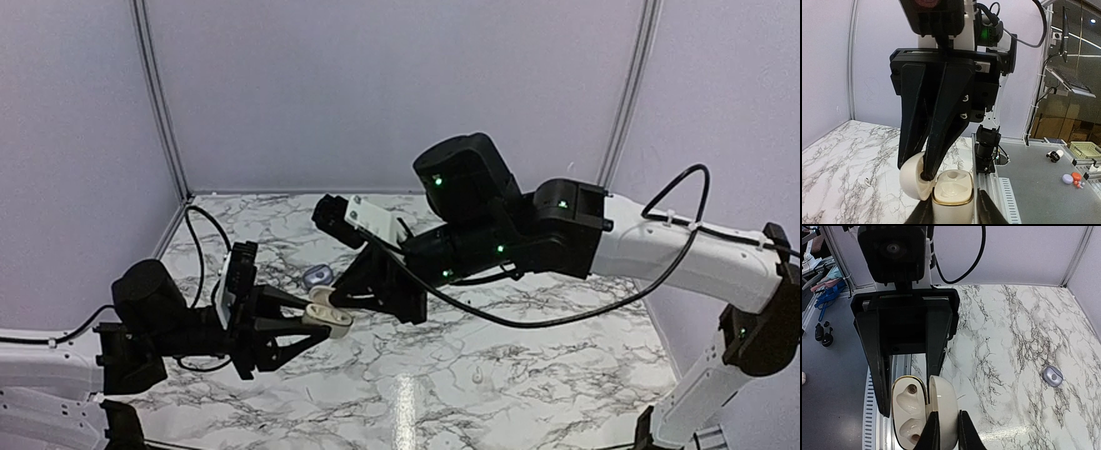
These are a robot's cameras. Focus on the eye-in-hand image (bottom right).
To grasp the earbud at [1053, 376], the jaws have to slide right.
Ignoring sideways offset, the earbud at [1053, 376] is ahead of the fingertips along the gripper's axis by 21.2 cm.
